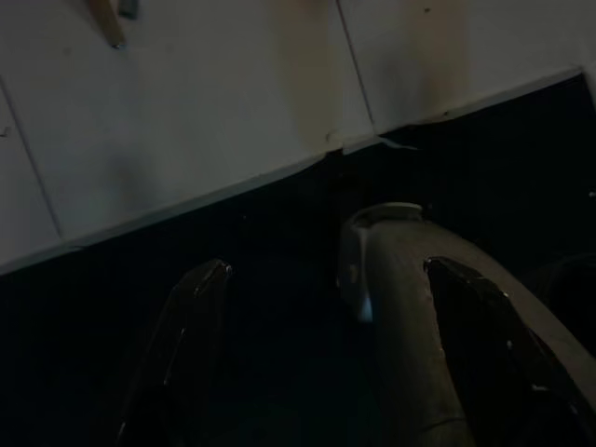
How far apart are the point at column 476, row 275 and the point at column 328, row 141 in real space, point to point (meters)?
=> 0.539 meters
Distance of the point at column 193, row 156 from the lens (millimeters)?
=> 585 millimeters
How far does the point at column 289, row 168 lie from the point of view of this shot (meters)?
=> 0.603 meters
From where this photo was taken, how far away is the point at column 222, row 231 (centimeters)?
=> 59.2 centimeters
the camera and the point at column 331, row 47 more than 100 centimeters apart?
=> no
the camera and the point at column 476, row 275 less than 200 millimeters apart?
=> yes
